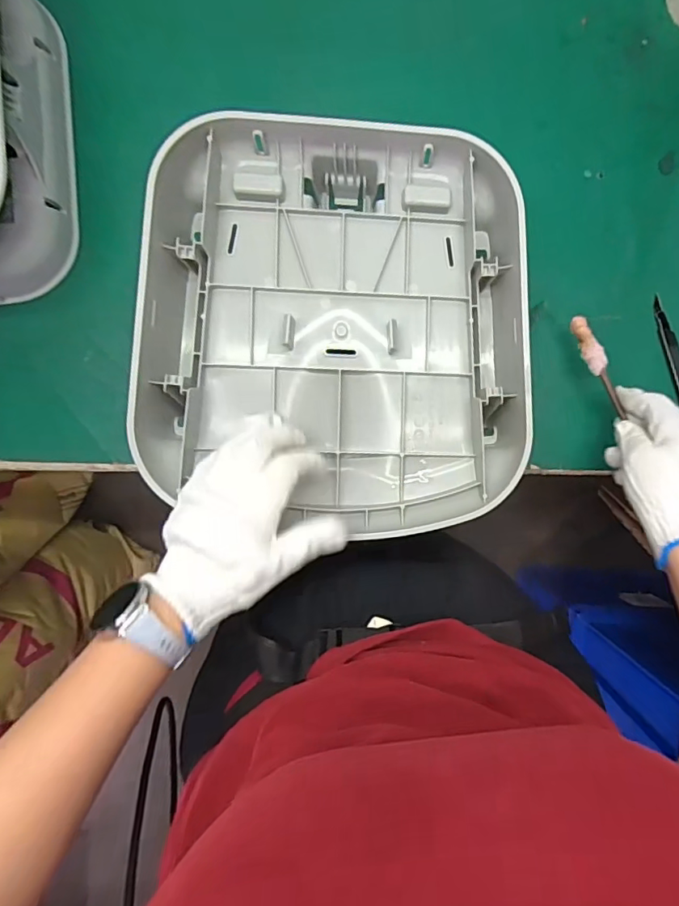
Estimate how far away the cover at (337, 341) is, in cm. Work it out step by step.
Endpoints: (358, 121), (358, 540)
True size ≈ 36.2 cm
Size in the image = 540 - 121 = 419 px
Focal length ≈ 520 px
Depth = focal length × true size / size in the image = 520 × 36.2 / 419 = 44.9 cm
